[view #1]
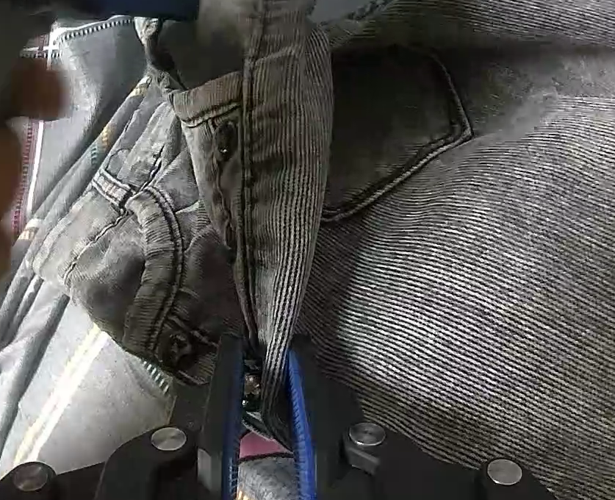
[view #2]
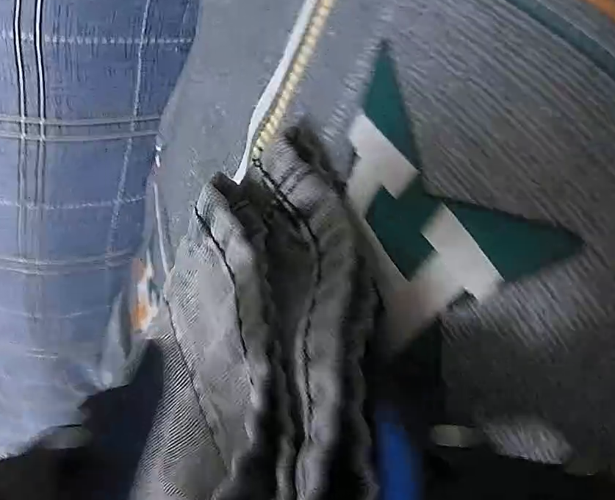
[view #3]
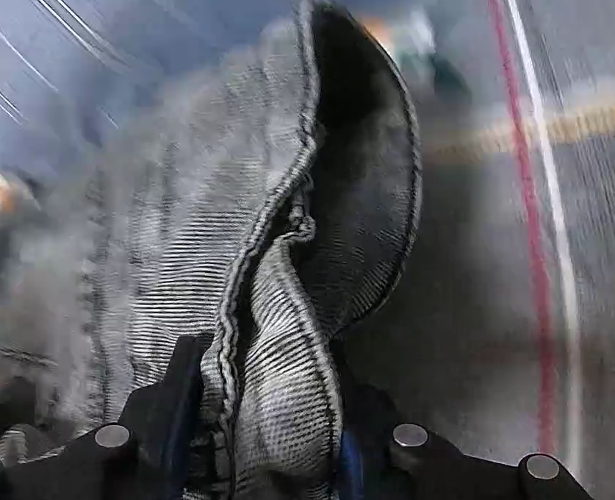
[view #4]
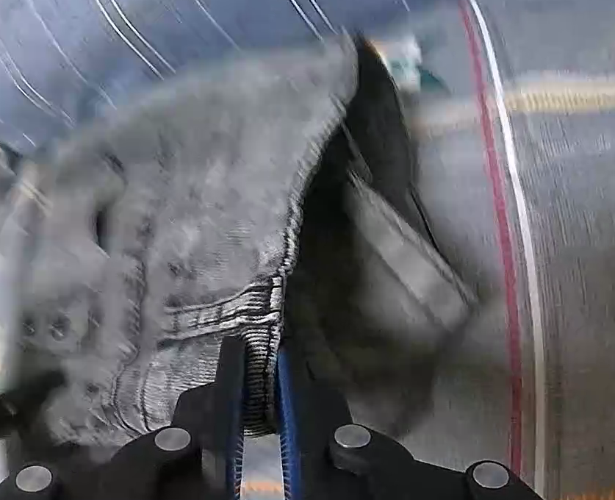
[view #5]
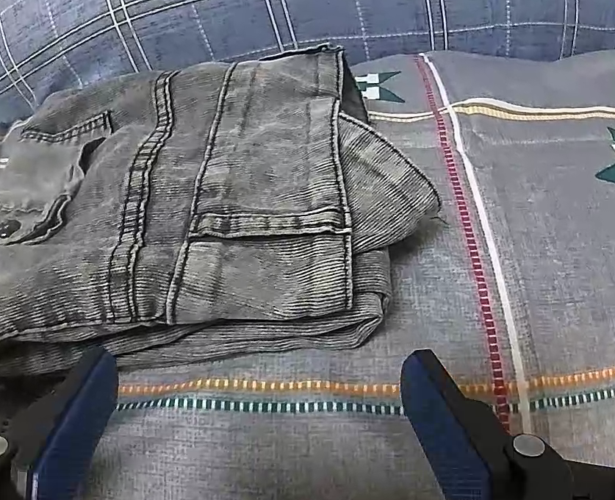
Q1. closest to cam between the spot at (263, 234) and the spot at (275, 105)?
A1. spot at (263, 234)

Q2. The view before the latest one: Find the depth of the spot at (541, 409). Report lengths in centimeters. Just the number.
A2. 15.8

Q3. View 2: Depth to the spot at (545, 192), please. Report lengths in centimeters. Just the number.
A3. 9.0

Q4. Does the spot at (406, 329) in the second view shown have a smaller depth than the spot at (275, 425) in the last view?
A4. yes

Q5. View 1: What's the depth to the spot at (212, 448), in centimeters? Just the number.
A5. 8.6

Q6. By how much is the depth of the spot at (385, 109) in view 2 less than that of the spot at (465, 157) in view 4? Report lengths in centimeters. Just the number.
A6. 9.9

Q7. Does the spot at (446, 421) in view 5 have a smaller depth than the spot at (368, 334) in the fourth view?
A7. yes

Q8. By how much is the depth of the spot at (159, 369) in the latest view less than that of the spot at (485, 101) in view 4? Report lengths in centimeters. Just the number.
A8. 3.8

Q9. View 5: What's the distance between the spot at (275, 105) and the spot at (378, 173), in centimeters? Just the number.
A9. 8.0

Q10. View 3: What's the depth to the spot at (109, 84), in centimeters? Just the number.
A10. 36.3

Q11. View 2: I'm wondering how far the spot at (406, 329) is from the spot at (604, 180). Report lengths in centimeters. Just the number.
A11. 6.9

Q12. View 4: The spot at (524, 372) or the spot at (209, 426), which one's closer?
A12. spot at (209, 426)

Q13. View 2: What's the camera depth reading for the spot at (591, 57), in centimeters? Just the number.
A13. 7.4

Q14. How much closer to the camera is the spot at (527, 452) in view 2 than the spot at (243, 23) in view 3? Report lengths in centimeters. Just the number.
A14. 20.8

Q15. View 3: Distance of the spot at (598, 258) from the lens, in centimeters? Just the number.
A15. 13.4

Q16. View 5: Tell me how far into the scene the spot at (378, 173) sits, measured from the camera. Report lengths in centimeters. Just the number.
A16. 20.0

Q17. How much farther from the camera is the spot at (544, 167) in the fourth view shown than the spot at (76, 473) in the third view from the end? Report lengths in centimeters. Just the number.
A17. 13.7

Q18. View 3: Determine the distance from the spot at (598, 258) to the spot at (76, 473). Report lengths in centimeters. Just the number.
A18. 16.1

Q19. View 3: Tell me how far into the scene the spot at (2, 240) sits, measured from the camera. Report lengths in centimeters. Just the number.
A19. 47.4

